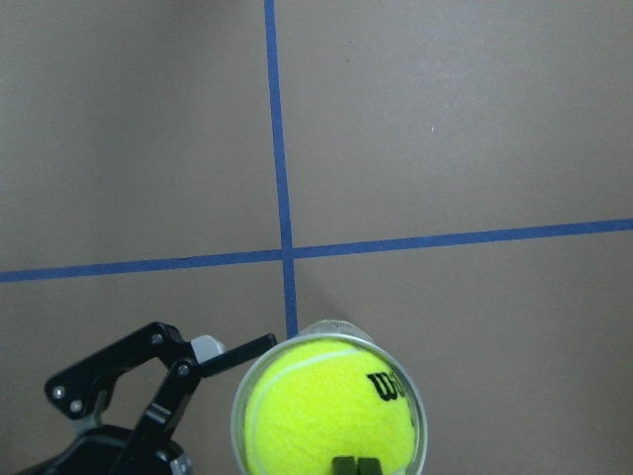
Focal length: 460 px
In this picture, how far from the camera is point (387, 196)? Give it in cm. Roughly 41.8cm.
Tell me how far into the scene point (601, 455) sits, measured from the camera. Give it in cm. Roughly 36.3cm from the viewpoint.
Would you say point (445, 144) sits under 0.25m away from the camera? No.
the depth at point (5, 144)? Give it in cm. The depth is 45.5cm.
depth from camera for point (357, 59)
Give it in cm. 44.9cm, roughly.
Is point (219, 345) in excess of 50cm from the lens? No.
